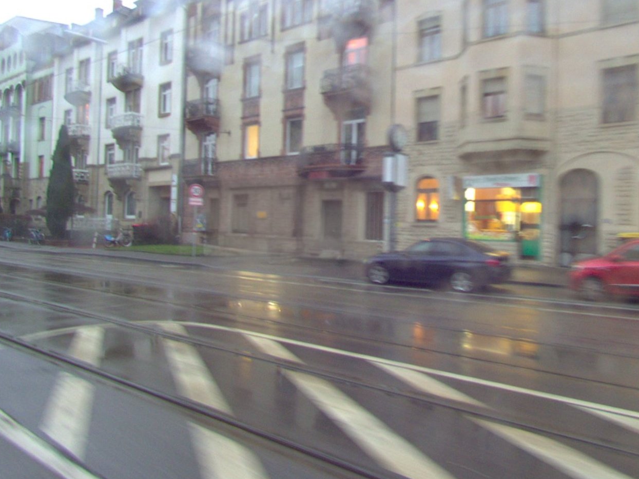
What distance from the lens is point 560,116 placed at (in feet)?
59.6

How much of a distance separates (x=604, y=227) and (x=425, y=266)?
7504mm

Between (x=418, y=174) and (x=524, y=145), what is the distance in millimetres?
5152

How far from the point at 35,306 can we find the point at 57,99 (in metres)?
43.3

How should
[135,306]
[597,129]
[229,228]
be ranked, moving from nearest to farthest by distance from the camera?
[597,129], [229,228], [135,306]

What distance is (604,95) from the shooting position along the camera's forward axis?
17307 millimetres

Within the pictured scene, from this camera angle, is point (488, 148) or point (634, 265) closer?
point (634, 265)

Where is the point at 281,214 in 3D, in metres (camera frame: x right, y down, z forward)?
(-2.37, -1.55, 32.68)

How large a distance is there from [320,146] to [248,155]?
20.1 feet

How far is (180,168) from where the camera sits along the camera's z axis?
3421cm

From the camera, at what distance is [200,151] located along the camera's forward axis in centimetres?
3304

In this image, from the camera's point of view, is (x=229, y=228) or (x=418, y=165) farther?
(x=229, y=228)

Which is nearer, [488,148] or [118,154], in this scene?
[488,148]

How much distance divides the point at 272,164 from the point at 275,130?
1.88 m

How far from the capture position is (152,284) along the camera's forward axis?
1317 centimetres

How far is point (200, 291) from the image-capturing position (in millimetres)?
12114

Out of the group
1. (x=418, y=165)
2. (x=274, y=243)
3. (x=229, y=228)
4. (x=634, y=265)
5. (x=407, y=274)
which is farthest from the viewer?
(x=229, y=228)

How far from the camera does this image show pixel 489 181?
778 inches

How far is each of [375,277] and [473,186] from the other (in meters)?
7.20

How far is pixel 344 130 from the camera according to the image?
25613 millimetres

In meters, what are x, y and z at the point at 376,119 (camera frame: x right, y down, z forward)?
(2.72, -5.50, 23.71)

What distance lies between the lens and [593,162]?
1740cm

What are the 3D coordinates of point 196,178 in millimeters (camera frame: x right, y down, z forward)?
(-7358, -3600, 31409)
